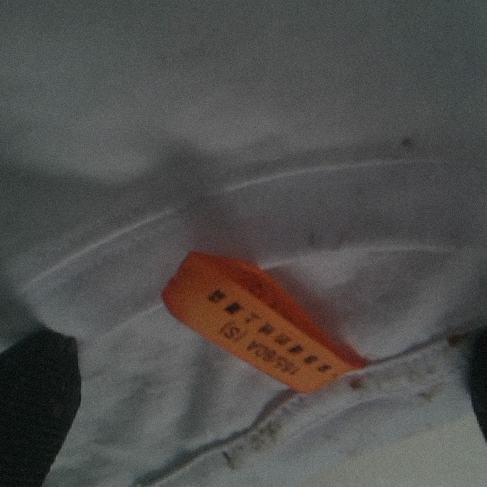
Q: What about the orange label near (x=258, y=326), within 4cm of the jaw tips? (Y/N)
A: Y.
